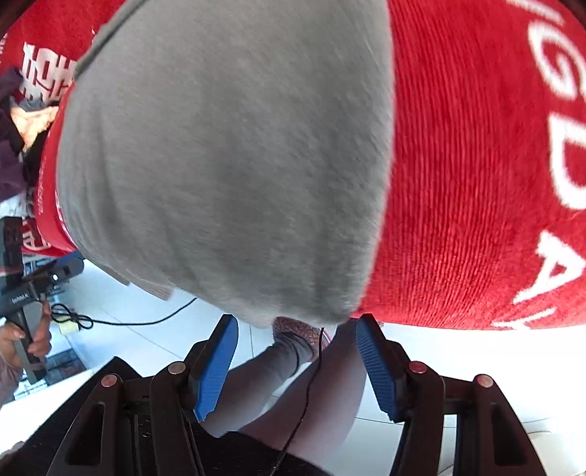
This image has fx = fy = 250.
> Estimate how far from the lens point x=342, y=308 is. [millimetres] Format: JSON
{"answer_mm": 118}
> Can you tell me which is farther away, point x=268, y=126 or point x=285, y=248? Format: JSON
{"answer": "point x=285, y=248"}
> What's the distance to point x=216, y=235 from the camera position? [millimetres] Format: JSON
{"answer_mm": 109}
> How much more distant than point x=334, y=129 is point x=414, y=296? [millimetres] Format: JSON
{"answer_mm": 34}
> What depth would a depth sensor at the camera report for point x=376, y=114? [millimetres] Format: JSON
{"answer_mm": 63}
> Roughly how far is point x=414, y=296 from point x=268, y=126 in the actual scene? [millimetres] Format: JSON
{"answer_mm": 95}
